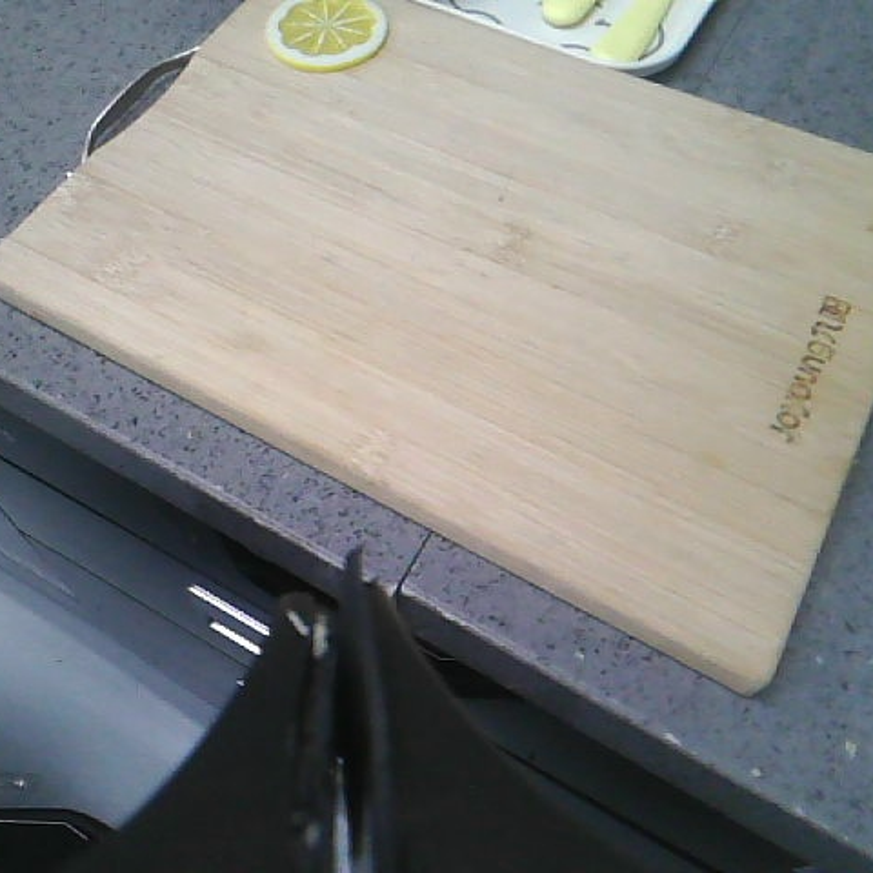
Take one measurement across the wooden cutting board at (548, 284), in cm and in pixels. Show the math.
True size: about 32.1 cm
Opposite edges: (173, 86), (855, 447)
Apparent size = sqrt((855 - 173)^2 + (447 - 86)^2) = 772 px
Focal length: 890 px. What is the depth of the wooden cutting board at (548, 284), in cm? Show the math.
Distance = focal length * true size / apparent size = 890 * 32.1 / 772 = 37.0 cm
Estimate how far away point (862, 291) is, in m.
0.343
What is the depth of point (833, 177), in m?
0.373
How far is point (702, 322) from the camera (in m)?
0.340
